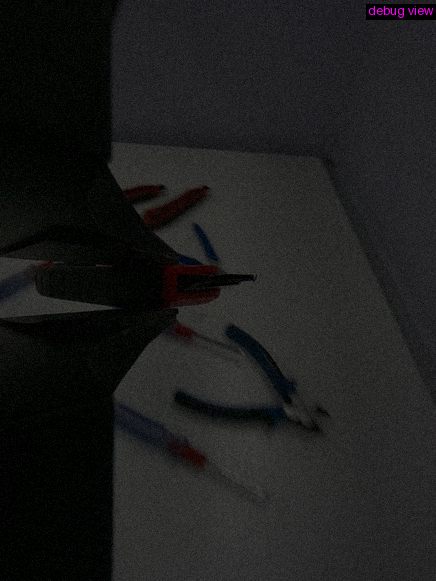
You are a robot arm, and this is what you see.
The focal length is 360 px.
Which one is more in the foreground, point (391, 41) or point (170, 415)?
point (170, 415)
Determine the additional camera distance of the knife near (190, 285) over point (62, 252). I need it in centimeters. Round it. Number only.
5
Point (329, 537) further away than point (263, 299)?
No
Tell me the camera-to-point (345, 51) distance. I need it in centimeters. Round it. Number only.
68
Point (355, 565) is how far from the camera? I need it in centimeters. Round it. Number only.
28
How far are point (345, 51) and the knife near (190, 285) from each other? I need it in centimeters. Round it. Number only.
76
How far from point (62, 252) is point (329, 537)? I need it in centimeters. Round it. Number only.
32
